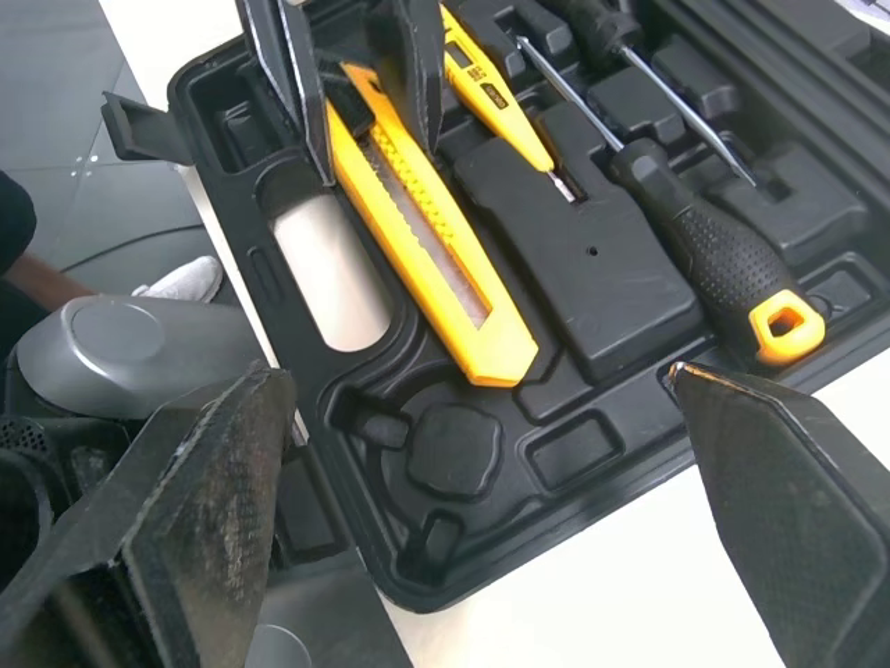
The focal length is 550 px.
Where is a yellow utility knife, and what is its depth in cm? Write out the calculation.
Pixel: (416, 235)
Endpoints: (385, 252), (458, 206)
Size in pixels = √((458 - 385)² + (252 - 206)²) = 86 px
Physical size ≈ 2.8 cm
Depth = focal length × physical size / size in pixels = 550 × 2.8 / 86 = 17.9 cm
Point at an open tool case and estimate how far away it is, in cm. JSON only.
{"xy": [598, 263], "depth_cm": 17.4}
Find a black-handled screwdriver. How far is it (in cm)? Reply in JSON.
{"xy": [715, 263], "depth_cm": 16.2}
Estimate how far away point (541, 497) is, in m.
0.153
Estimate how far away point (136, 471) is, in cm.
6.0
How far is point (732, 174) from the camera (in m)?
0.181
